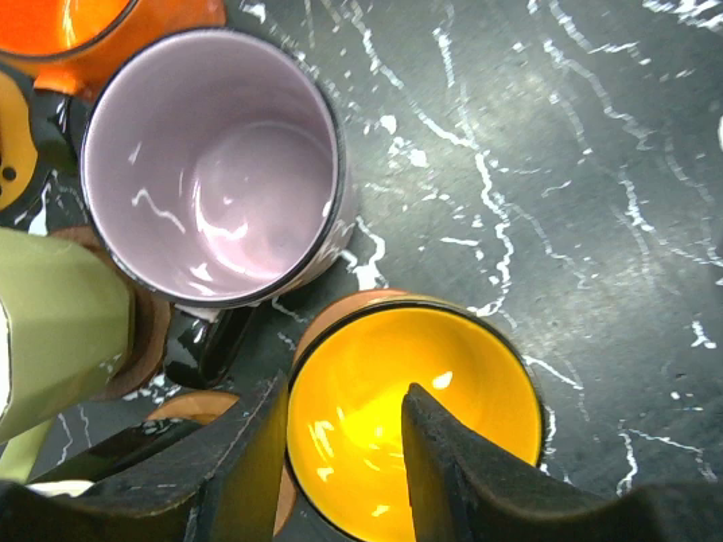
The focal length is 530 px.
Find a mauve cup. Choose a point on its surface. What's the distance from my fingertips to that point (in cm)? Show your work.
Where the fingertips would meet: at (341, 393), depth ~ 14.9 cm
Mauve cup: at (218, 188), depth ~ 25.5 cm
Forward = object depth - fingertip depth = 25.5 - 14.9 = 10.6 cm
Right of the fingertips ~ -6.1 cm
Down from the fingertips ~ -8.5 cm
Distance = sqrt(forward**2 + right**2 + down**2) = sqrt(10.6**2 + (-6.1)**2 + (-8.5)**2) = 14.9 cm
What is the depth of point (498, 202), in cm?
25.4
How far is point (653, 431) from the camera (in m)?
0.261
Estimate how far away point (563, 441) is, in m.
0.265
